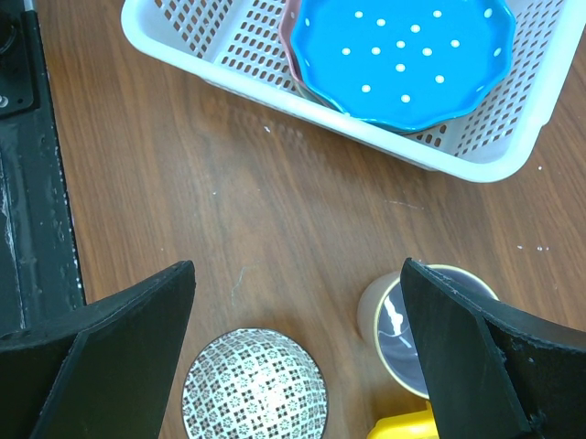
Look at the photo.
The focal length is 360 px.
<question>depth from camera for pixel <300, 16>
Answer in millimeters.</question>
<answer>332 mm</answer>
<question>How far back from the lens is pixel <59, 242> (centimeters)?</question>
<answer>37.3 cm</answer>
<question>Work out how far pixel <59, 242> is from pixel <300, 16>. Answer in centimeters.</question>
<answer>33.3 cm</answer>
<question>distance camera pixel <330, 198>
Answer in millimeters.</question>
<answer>367 mm</answer>
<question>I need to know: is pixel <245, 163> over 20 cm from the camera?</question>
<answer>yes</answer>
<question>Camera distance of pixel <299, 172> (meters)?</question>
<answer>0.374 m</answer>
